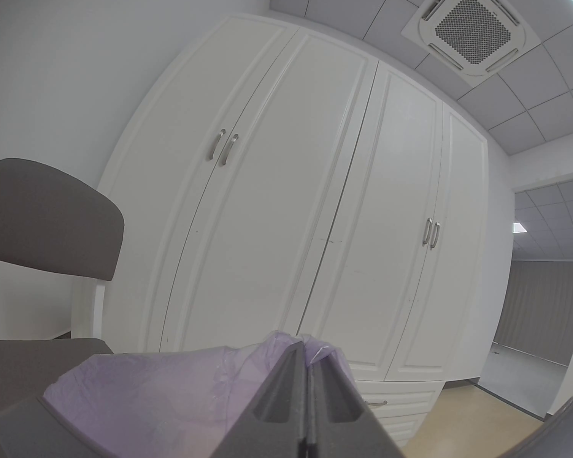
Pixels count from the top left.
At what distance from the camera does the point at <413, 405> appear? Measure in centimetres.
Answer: approx. 55.3cm
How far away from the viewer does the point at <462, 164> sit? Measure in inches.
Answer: approx. 27.7in
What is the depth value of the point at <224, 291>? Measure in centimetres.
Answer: approx. 54.1cm
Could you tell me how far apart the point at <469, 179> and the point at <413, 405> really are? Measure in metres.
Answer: approx. 1.101m
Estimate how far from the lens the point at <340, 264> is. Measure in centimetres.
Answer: approx. 58.8cm
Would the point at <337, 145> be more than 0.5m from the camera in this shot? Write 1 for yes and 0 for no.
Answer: 1
